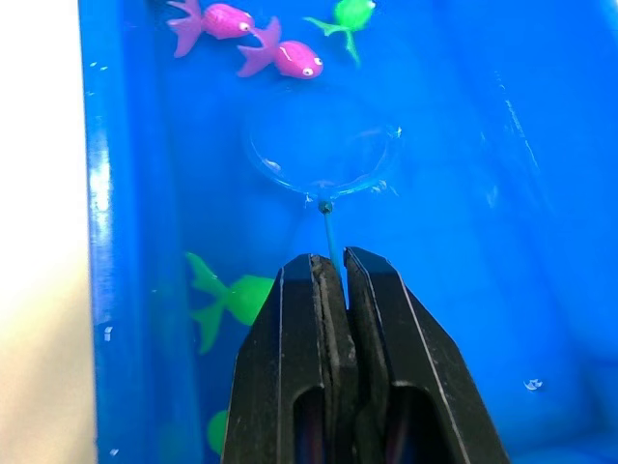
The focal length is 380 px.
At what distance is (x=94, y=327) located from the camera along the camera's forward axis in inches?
3.17

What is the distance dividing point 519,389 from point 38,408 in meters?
0.19

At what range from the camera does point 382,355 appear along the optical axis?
0.06 meters

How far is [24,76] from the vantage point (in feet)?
0.60

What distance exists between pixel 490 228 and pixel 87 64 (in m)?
0.17

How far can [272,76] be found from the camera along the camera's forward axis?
184 mm

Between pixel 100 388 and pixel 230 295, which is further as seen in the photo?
pixel 230 295

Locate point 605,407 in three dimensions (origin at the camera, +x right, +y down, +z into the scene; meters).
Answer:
(0.124, 0.074, 0.155)

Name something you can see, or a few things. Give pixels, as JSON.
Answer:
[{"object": "net", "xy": [321, 155]}]

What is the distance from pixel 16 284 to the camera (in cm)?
15.4

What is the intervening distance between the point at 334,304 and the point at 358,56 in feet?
0.55

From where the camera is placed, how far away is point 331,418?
6.1 centimetres

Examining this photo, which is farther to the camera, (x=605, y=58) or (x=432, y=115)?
(x=432, y=115)

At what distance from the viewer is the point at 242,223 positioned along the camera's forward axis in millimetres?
158

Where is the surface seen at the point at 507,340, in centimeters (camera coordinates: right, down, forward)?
(8.8, 5.0, 16.6)

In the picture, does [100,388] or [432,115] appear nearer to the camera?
[100,388]

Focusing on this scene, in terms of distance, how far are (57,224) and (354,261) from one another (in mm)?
145

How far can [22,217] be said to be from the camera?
164 millimetres
